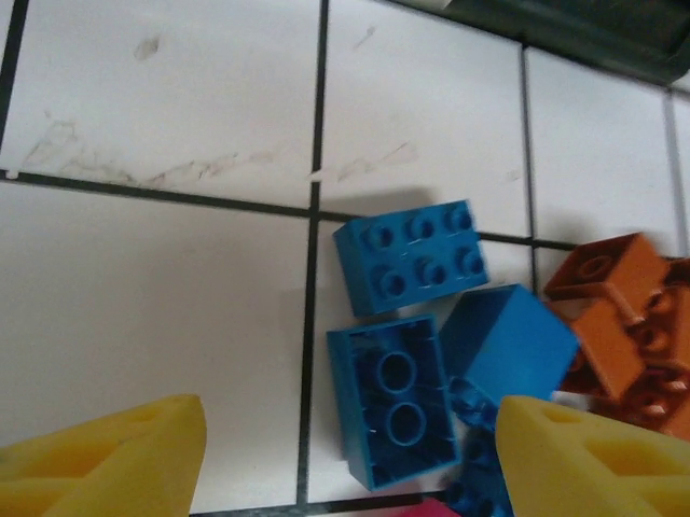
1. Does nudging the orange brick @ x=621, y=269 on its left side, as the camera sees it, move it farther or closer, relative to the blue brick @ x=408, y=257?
farther
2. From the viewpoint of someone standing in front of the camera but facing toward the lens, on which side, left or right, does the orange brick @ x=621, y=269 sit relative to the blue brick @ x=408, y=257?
left
